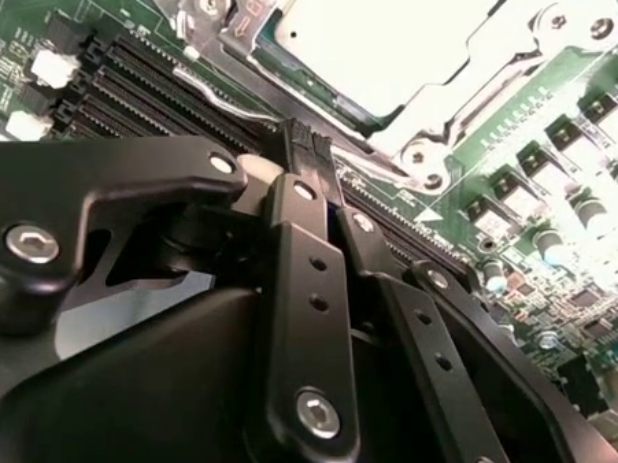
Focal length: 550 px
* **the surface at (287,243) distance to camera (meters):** 0.099
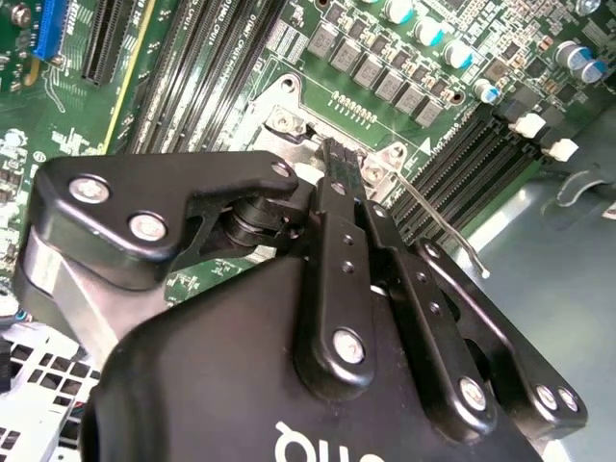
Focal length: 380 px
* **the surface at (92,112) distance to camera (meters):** 0.163
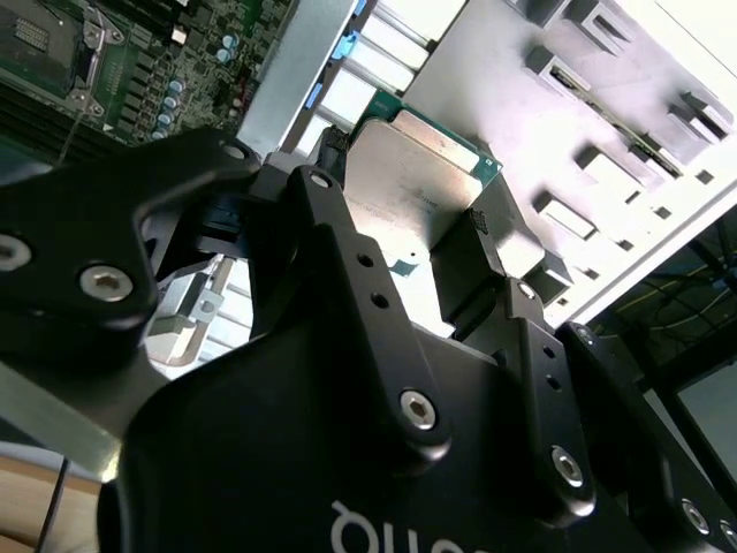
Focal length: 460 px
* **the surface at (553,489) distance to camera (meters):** 0.070
